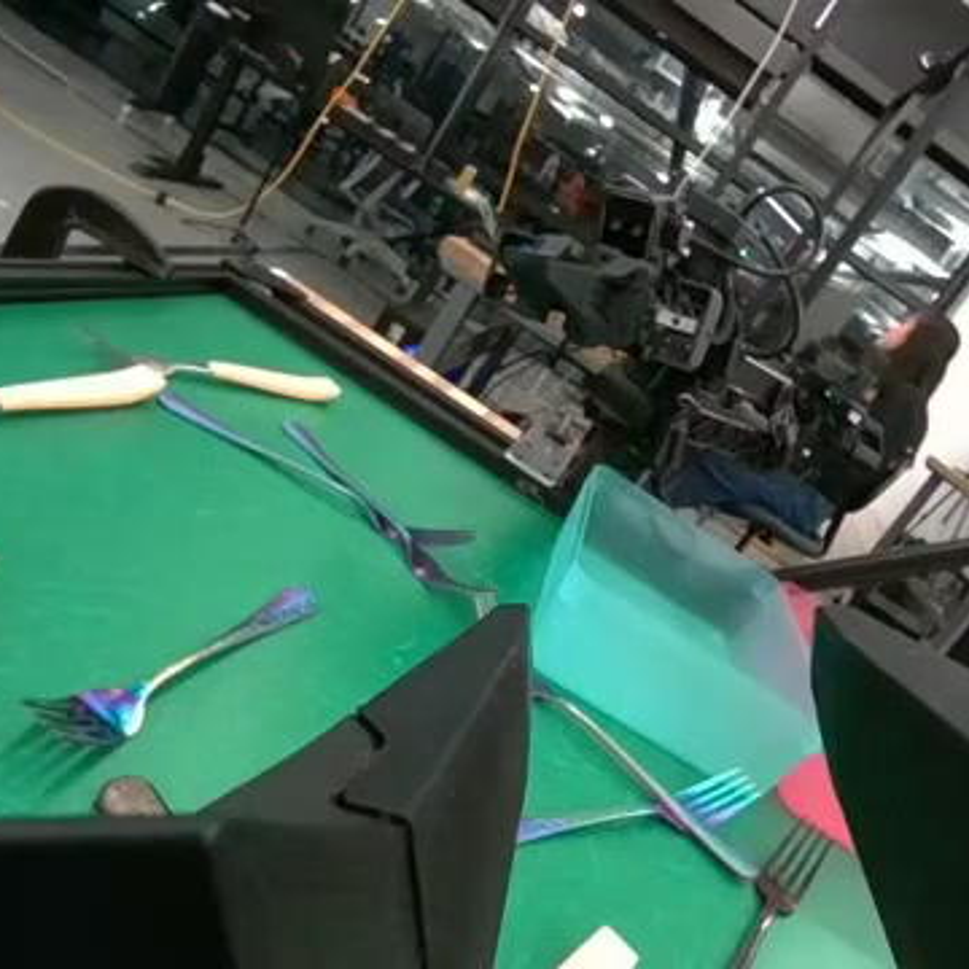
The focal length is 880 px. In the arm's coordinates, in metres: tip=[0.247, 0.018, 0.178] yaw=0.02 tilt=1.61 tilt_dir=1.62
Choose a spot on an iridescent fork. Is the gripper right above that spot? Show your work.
Iridescent fork: at (95, 717)
Spot straight below the gripper: below the image
Error right in the image ≈ -0.088 m
Error up in the image ≈ 0.151 m
Image right, in the arm's axes = (cos(yaw), sin(yaw)) = (cos(0.02), sin(0.02)) = (1.000, 0.020)
Image up, in the arm's axes = (-sin(yaw), cos(yaw)) = (-0.020, 1.000)
Move = error right × image right + error up × image up = -0.088 × (1.000, 0.020) + 0.151 × (-0.020, 1.000) = (-0.091, 0.149) m
Goal = tip + move = (0.247, 0.018) + (-0.091, 0.149) = (0.156, 0.167) m
Distance to move = √((-0.091)² + 0.149²) = 0.175 m
Lined up (within 0.02 m)? 0.175 ≥ 0.02, so no
